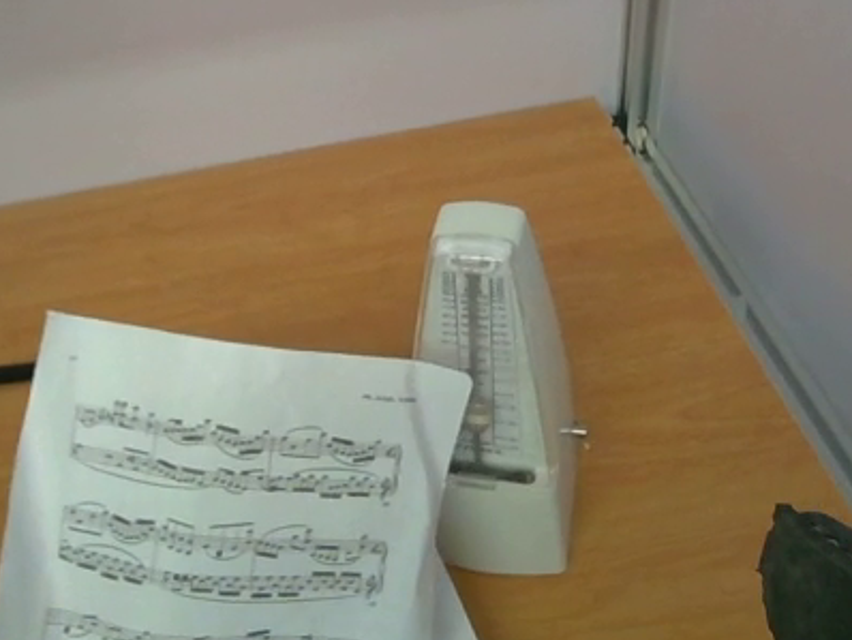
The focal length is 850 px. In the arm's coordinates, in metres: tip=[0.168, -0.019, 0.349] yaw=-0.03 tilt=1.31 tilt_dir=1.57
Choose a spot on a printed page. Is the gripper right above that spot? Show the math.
Printed page: at (217, 576)
Spot straight below the gripper: below the picture
Error right in the picture ≈ -0.100 m
Error up in the picture ≈ 0.138 m
Picture right, in the arm's axes = (cos(yaw), sin(yaw)) = (cos(-0.03), sin(-0.03)) = (1.000, -0.030)
Picture up, in the arm's axes = (-sin(yaw), cos(yaw)) = (0.030, 1.000)
Move = error right × picture right + error up × picture up = -0.100 × (1.000, -0.030) + 0.138 × (0.030, 1.000) = (-0.096, 0.141) m
Goal = tip + move = (0.168, -0.019) + (-0.096, 0.141) = (0.072, 0.122) m
Distance to move = √((-0.096)² + 0.141²) = 0.171 m
Lined up (within 0.02 m)? 0.171 ≥ 0.02, so no
